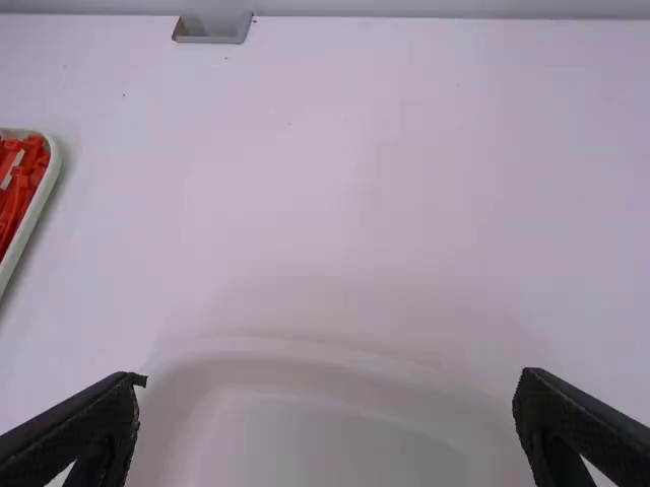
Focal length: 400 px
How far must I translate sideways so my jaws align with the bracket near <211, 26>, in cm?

10 centimetres to the left.

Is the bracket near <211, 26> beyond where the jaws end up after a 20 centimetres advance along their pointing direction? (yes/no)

yes

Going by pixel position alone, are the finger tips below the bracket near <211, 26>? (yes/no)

Yes.

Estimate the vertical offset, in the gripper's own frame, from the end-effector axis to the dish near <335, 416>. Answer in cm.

Move the gripper 9 centimetres down.

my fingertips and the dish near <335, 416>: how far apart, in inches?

Distance is 5 inches.

